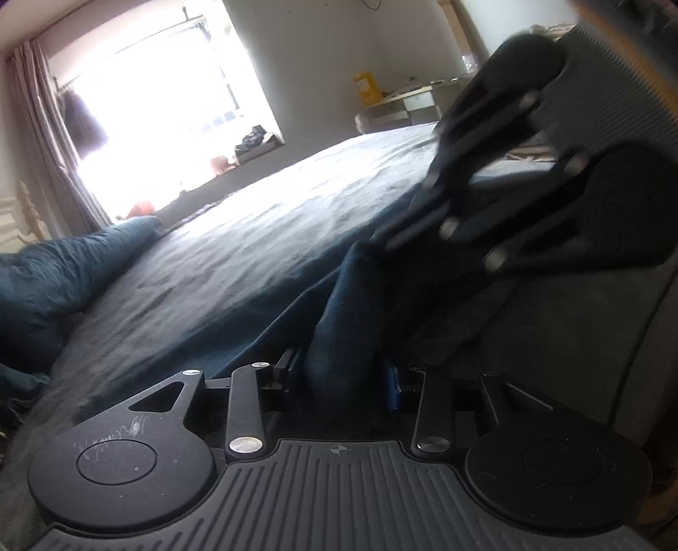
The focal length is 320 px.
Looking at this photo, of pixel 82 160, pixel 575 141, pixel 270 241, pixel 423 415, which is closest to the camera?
pixel 423 415

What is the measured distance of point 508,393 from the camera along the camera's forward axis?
7.8 centimetres

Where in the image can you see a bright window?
(170, 106)

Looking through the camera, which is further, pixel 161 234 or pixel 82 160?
pixel 82 160

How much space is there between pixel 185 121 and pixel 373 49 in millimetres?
1783

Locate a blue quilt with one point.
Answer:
(55, 271)

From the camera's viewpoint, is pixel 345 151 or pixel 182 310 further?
pixel 345 151

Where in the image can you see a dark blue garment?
(339,322)

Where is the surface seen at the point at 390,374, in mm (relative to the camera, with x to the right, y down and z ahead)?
(17, 32, 101)

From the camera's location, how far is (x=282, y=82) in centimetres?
203.2

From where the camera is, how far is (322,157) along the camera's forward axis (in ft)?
4.301

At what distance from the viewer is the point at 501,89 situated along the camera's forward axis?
121 millimetres

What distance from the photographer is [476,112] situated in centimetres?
13.2

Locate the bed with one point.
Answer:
[237, 254]

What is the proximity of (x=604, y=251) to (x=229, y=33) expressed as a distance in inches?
110.91

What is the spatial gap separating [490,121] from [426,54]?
251.1 centimetres

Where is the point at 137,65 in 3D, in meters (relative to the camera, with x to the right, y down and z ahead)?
(-1.765, -1.866, 1.859)

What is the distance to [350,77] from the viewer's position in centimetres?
216.3

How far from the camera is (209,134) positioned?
8.376 feet

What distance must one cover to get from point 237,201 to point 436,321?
1.106m

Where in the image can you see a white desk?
(407,102)

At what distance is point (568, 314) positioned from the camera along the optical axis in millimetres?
153
